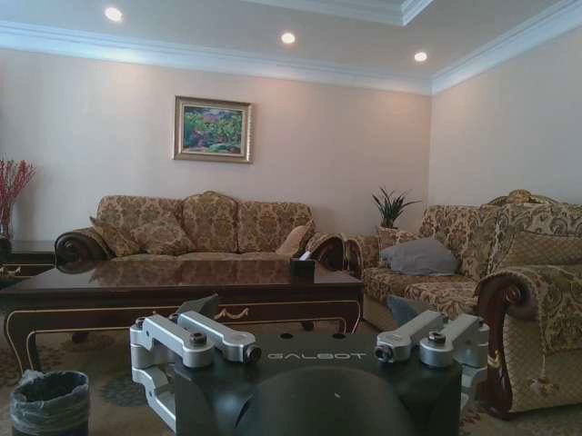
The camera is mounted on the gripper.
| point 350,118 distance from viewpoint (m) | 4.07 |
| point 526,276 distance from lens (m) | 1.40 |
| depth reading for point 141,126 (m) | 3.57 |
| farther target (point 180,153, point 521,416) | point 180,153 |
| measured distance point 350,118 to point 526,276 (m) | 3.02 |
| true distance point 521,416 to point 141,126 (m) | 3.68 |
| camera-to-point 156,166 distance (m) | 3.62 |
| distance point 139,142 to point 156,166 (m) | 0.29 |
